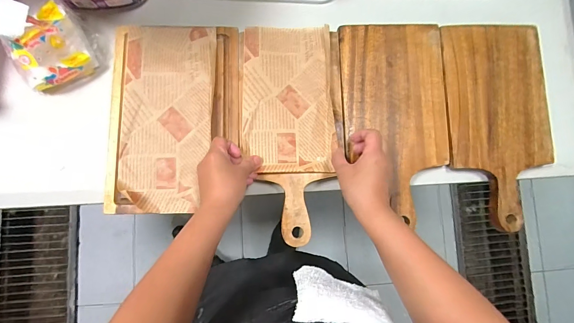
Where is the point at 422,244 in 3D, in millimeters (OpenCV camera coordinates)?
(155, 95, 360)

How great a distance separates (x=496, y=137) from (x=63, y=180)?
0.74 meters

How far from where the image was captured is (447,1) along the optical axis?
2.154 ft

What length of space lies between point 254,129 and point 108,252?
1044mm

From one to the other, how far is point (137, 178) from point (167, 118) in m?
0.10

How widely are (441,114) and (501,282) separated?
1306 millimetres

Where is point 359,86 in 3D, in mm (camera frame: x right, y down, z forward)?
(120, -124, 522)

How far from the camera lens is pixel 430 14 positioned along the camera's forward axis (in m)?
0.68

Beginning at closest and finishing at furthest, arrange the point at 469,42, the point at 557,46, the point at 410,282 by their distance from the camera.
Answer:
1. the point at 410,282
2. the point at 469,42
3. the point at 557,46

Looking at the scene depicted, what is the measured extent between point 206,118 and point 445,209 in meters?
1.19

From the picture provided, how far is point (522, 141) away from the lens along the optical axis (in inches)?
20.60

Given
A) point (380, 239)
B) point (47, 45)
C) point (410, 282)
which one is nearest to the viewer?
point (410, 282)

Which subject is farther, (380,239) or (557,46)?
(557,46)

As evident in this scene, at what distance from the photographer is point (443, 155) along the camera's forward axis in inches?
20.31

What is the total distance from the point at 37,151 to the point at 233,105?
338 mm

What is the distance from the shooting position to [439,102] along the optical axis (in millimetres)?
526

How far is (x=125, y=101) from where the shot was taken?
49.4 cm

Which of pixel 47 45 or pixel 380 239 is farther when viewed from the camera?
pixel 47 45

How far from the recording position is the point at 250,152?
0.49 m

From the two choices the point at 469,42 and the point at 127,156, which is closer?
the point at 127,156

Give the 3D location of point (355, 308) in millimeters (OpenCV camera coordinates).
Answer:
(80, 172, 370)

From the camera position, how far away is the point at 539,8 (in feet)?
1.98

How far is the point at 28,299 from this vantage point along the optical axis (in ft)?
4.31
